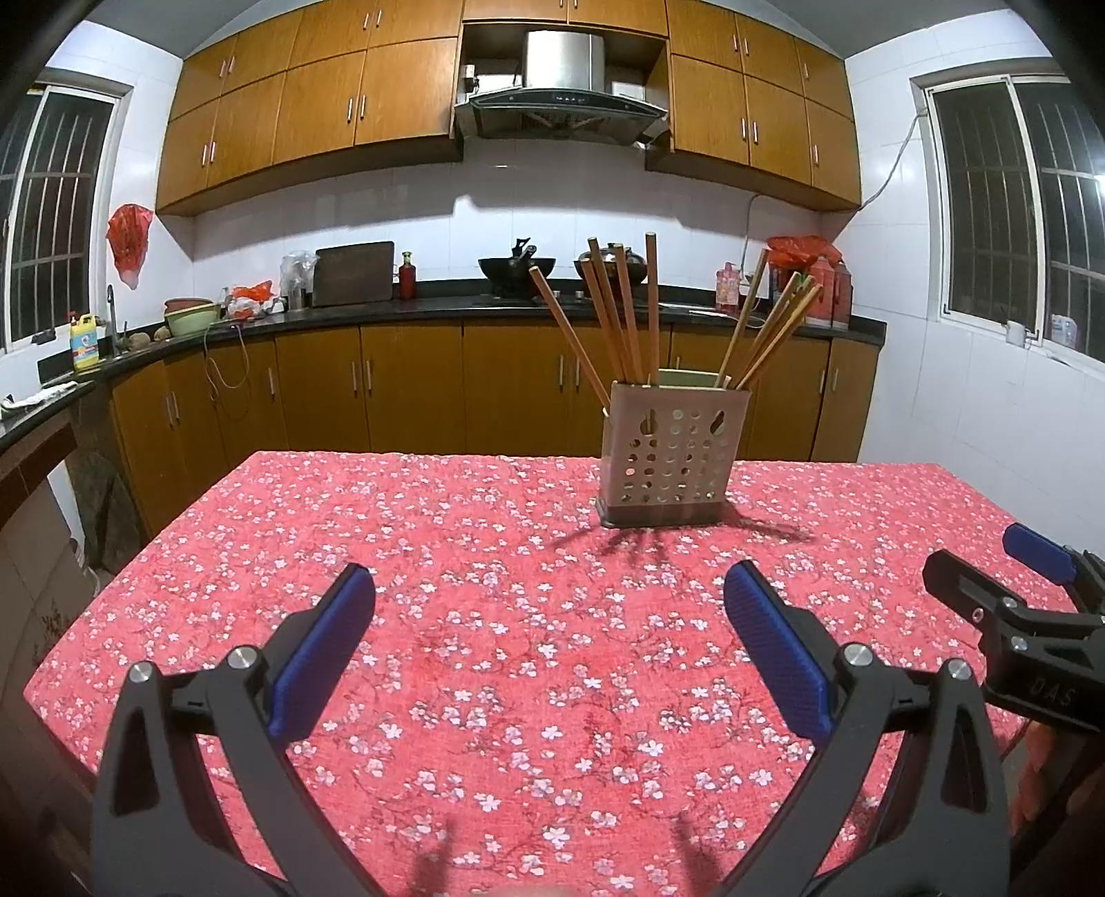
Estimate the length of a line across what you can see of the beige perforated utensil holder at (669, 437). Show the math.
Actual size: about 15.5 cm
Edge pixels: (666, 525), (680, 370)
Size in the image = sqrt((680 - 666)^2 + (525 - 370)^2) = 156 px
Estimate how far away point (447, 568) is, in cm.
33.6
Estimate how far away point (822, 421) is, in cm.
168.8
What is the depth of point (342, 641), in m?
0.08
